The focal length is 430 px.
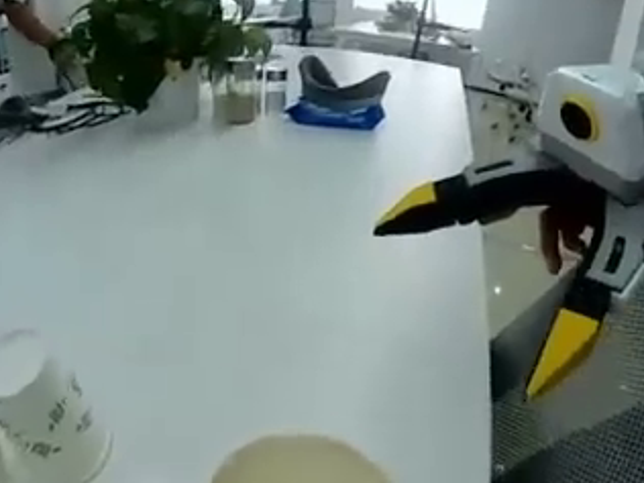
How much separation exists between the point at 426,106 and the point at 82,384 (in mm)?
966

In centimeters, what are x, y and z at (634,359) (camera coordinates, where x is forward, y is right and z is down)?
(22.7, 21.0, 7.0)

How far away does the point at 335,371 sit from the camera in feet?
1.010

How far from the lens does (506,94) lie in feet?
13.429

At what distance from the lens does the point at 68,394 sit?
0.209 m

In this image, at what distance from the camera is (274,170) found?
2.011ft

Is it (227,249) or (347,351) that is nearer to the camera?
(347,351)

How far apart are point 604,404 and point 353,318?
0.696 ft

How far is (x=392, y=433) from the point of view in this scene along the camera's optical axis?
263 mm

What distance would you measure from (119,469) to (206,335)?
0.433 feet

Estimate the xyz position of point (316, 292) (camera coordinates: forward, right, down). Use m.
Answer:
(0.386, -0.005, 0.045)

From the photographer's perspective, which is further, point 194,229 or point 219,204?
point 219,204

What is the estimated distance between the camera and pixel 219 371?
303mm

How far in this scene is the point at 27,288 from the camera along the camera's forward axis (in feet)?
1.242

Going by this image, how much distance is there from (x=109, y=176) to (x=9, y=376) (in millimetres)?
480

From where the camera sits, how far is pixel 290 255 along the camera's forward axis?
43.4cm

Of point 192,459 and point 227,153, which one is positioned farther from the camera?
point 227,153
